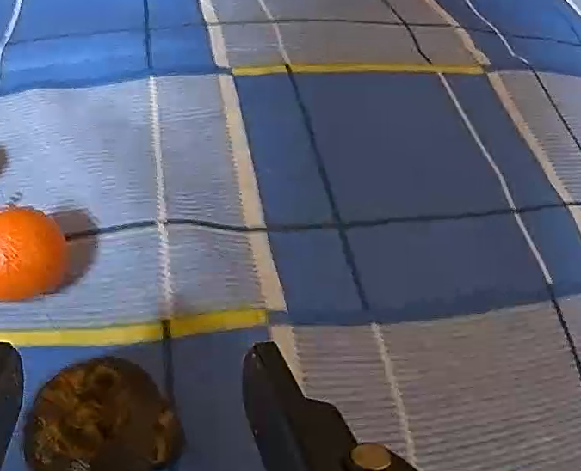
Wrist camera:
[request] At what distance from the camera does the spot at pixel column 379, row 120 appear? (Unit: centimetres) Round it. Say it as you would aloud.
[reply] Twenty-seven centimetres
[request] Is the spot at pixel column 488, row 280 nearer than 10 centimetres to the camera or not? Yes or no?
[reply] No
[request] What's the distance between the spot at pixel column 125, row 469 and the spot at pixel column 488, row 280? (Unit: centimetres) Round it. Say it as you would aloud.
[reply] Sixteen centimetres
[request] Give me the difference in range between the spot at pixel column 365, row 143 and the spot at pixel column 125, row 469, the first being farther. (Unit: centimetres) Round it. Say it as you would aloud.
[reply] Twelve centimetres
